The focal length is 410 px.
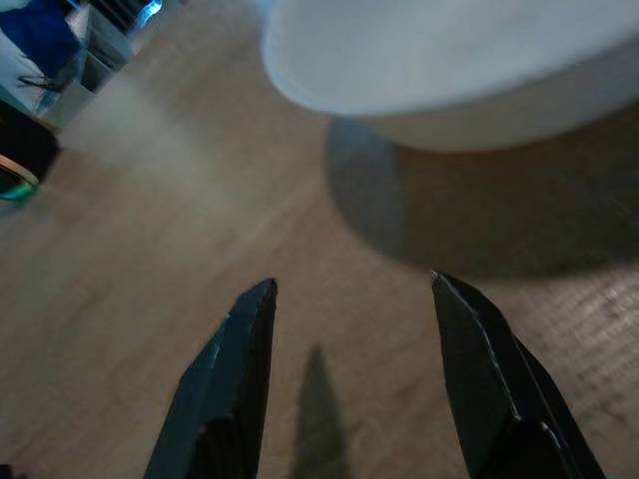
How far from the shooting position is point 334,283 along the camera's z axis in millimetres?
134

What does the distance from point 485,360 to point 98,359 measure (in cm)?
18.3

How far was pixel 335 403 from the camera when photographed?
114 mm

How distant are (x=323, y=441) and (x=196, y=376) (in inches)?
2.11

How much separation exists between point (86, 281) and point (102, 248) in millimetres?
22

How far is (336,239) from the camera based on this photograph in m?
0.144

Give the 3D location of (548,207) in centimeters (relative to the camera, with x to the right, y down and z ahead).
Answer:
(5.8, -0.9, 10.7)

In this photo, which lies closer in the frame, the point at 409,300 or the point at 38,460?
the point at 409,300

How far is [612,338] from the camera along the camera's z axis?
0.283 feet

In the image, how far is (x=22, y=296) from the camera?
28.8cm

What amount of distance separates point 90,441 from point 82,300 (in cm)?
9.1

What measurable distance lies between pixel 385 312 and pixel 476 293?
32 millimetres

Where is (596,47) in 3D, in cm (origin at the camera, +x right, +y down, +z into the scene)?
(4.5, -3.2, 6.9)

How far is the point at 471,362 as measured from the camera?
0.082 meters

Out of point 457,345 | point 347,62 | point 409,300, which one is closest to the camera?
point 457,345

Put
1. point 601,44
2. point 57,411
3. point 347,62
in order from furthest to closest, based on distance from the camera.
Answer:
point 57,411
point 347,62
point 601,44

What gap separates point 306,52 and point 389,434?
125mm

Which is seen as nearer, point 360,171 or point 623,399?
point 623,399

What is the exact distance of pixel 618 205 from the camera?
9.8 centimetres

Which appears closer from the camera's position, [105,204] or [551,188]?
[551,188]

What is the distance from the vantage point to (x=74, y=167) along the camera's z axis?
1.220 ft

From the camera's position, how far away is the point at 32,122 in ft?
1.356

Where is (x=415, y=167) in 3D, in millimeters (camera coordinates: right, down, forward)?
(31, -25, 139)
